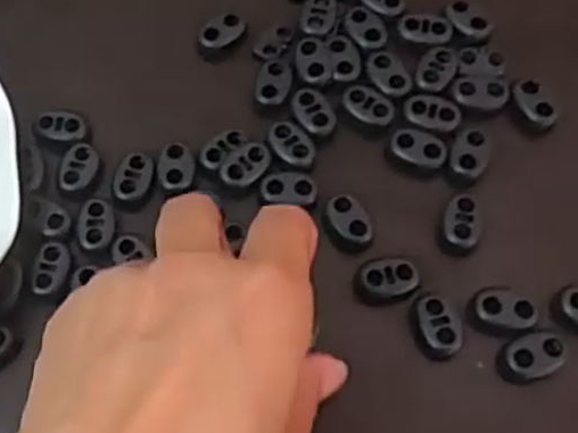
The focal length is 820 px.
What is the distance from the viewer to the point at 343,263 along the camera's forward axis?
0.982ft

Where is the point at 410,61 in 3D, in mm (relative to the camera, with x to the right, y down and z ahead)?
(45, -59, 320)

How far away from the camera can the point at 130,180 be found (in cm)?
29.6

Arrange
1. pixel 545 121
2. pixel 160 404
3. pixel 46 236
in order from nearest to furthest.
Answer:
pixel 160 404
pixel 46 236
pixel 545 121

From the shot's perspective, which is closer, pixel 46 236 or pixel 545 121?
pixel 46 236

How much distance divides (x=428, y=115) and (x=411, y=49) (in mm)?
29

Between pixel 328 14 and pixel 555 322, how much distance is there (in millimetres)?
142

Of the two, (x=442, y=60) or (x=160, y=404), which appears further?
(x=442, y=60)

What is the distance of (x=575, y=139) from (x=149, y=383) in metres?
0.203

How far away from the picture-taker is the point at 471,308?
0.287 metres

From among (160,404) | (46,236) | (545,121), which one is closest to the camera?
(160,404)

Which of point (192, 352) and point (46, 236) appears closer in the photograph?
point (192, 352)

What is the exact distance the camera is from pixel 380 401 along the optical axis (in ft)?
0.927

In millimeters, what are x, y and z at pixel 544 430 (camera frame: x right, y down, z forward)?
(81, 69, 276)

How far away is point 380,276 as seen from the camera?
287 millimetres

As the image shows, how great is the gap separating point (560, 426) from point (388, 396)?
54 millimetres

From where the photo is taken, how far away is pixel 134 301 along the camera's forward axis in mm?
193

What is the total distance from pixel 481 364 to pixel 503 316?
0.058 feet

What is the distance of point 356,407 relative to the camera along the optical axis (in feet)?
0.925

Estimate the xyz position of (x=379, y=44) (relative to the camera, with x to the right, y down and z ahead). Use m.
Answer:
(0.034, -0.067, 0.324)

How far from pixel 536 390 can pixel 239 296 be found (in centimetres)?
13.2

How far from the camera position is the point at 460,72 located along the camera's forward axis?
322 millimetres

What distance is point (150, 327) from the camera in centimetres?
18.8
